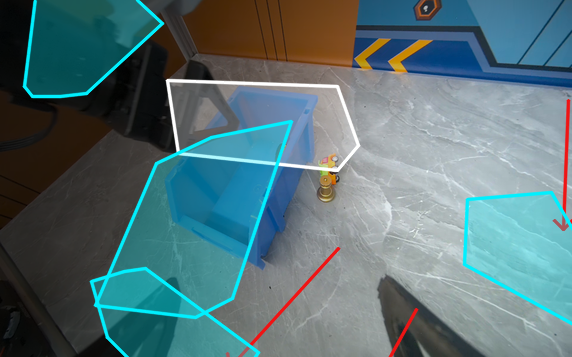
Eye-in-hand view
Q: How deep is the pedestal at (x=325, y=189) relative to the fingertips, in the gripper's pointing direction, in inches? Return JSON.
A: {"result_in": 8.3}
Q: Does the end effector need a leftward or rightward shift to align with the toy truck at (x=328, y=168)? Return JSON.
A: {"result": "right"}
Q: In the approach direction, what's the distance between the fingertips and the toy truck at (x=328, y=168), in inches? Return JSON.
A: {"result_in": 9.5}
